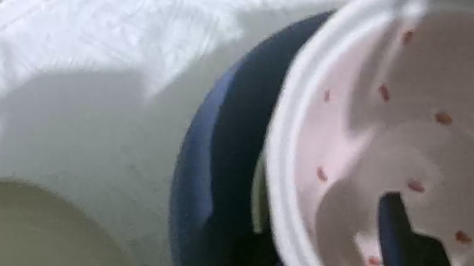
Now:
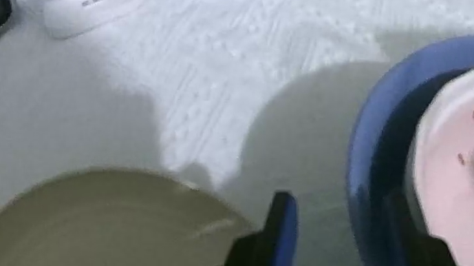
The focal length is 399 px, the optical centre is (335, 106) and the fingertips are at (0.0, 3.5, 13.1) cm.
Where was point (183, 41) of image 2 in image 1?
[84, 30]
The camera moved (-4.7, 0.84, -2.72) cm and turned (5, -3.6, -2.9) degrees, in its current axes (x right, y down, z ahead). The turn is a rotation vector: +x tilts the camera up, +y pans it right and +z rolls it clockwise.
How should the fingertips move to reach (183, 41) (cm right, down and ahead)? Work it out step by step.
In image 1: (84, 30)
Lens distortion: too large to triangulate
Depth ≈ 28.8 cm
Right of the camera ≈ -11.7 cm
Down from the camera ≈ -5.0 cm
Offset = (right, down, depth) − fingertips = (-11.7, -5.0, 28.8) − (0.0, 3.5, 13.1) = (-11.7, -8.5, 15.7) cm
Would the fingertips close on that exact spot? no
